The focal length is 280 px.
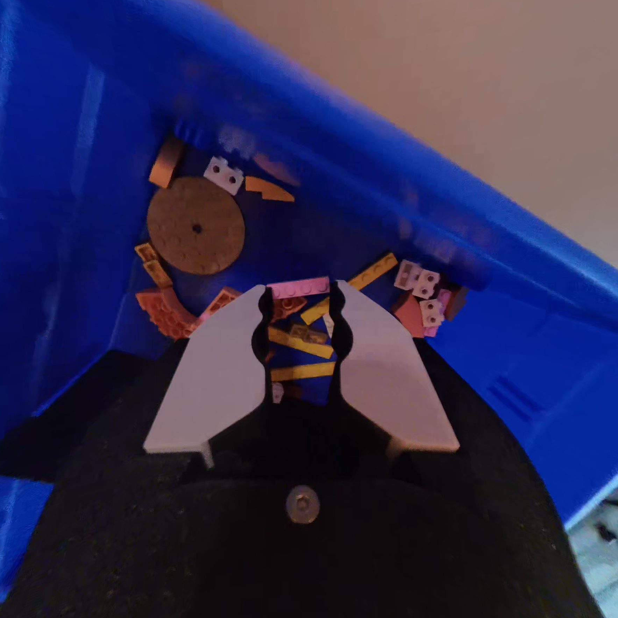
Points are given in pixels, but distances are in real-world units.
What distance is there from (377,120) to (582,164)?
18.0 centimetres

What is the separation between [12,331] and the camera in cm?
9.7

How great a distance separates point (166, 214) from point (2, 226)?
67mm

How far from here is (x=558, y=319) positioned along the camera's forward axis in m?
0.128

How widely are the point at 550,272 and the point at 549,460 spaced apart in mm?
87

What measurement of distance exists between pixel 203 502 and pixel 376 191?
83mm

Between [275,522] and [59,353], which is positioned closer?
[275,522]

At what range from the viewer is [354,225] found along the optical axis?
155 mm

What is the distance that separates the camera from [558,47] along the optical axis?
5.42 inches

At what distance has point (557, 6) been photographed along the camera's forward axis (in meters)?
0.132

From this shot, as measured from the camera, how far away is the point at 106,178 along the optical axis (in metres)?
0.110

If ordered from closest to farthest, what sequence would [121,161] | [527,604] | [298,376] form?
[527,604]
[121,161]
[298,376]

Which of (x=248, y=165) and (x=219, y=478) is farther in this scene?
(x=248, y=165)

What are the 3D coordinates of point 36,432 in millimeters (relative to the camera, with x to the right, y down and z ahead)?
(-114, 52, 116)

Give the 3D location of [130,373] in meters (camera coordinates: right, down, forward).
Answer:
(-0.102, 0.037, 0.159)

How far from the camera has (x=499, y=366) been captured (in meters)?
0.147

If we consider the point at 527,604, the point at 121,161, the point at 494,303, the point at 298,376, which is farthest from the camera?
the point at 298,376

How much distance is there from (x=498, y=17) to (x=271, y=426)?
235 millimetres

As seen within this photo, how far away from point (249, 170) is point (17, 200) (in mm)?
86

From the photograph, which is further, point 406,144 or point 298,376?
point 298,376

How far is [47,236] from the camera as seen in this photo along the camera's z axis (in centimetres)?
9.6

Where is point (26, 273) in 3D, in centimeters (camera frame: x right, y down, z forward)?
(-9.6, -1.2, 9.4)

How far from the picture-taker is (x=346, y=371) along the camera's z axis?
81 millimetres
